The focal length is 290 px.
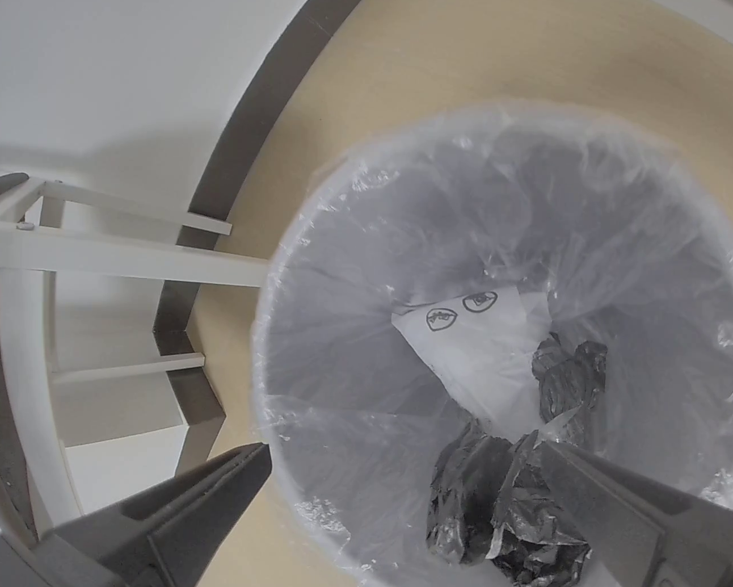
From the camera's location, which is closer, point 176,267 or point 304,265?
point 304,265

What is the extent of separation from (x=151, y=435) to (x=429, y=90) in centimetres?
79.6

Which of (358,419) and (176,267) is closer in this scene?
(358,419)

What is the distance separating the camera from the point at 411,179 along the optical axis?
0.398ft

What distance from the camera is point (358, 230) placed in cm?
14.5

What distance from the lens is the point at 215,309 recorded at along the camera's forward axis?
25.79 inches

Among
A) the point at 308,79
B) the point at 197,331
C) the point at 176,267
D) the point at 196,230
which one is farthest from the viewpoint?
the point at 197,331

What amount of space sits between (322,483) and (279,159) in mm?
568

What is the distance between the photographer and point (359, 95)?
0.447m

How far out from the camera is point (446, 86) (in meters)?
0.358

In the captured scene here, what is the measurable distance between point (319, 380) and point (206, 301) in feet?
2.068

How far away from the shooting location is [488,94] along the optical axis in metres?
0.323

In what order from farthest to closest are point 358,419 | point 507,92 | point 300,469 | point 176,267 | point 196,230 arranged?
point 196,230 > point 507,92 > point 176,267 > point 358,419 > point 300,469

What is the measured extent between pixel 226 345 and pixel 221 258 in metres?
0.428

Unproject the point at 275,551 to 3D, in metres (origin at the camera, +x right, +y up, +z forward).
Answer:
(-0.228, -0.587, 0.527)

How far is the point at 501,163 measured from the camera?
4.05 inches

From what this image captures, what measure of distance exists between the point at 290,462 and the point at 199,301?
2.243 ft

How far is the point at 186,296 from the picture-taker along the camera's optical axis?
69.5 cm

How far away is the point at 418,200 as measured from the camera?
5.19 inches

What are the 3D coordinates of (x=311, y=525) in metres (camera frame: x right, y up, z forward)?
(-0.033, -0.124, 0.132)

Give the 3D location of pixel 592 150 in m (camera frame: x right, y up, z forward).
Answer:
(0.074, 0.049, 0.075)

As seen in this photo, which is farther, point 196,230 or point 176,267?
point 196,230

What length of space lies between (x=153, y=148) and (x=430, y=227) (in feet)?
1.887
